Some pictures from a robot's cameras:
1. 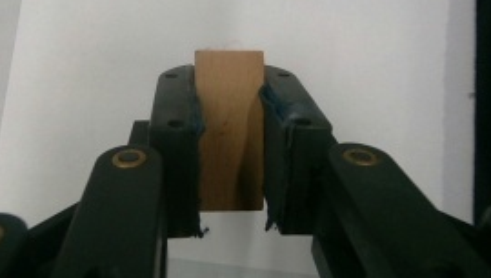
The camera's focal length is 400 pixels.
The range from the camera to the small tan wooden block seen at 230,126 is 9.7 cm.
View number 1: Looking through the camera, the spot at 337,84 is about 13.1 cm away.
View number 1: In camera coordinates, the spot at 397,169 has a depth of 7.7 cm.
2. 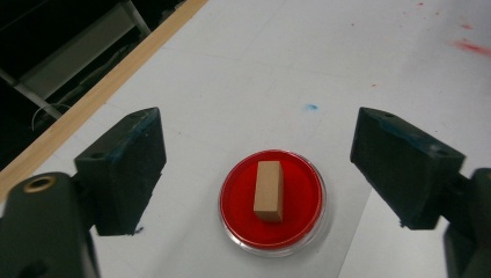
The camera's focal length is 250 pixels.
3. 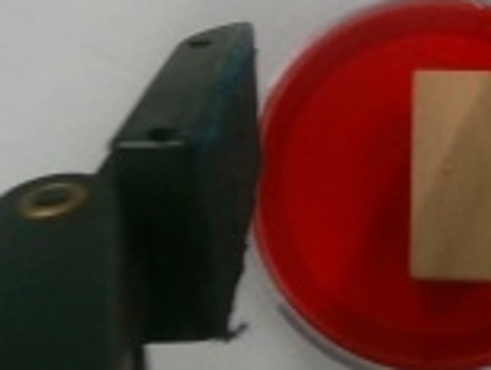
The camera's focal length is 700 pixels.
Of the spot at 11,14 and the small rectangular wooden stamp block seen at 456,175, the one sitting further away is the spot at 11,14.
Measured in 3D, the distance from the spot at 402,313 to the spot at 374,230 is 1.7 cm.
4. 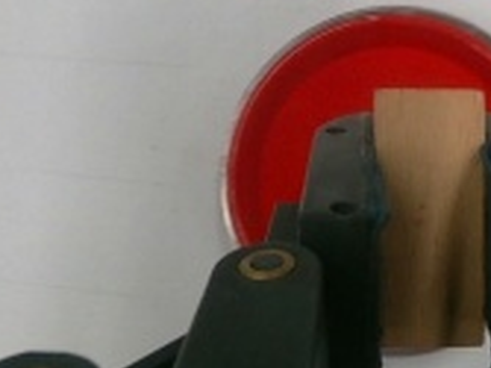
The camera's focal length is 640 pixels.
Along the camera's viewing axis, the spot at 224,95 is 17.0 cm out.
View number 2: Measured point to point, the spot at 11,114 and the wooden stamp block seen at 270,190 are 162.7 cm apart.
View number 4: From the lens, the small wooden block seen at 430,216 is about 9.2 cm away.
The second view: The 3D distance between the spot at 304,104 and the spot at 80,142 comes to 26.8 cm.
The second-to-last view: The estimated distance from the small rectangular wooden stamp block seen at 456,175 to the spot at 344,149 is 3.5 cm.
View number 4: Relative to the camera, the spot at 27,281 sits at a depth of 18.6 cm.
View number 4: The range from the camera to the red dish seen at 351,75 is 14.7 cm.
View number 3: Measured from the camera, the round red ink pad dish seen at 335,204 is 14.1 cm away.
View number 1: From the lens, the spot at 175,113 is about 8.3 cm away.
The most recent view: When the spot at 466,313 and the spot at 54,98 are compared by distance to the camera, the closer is the spot at 466,313.
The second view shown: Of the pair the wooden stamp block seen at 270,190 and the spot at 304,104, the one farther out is the spot at 304,104.
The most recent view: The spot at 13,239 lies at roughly 18.8 cm from the camera.
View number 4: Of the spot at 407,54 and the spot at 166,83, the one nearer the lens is the spot at 407,54.
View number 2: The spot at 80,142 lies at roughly 30.5 cm from the camera.
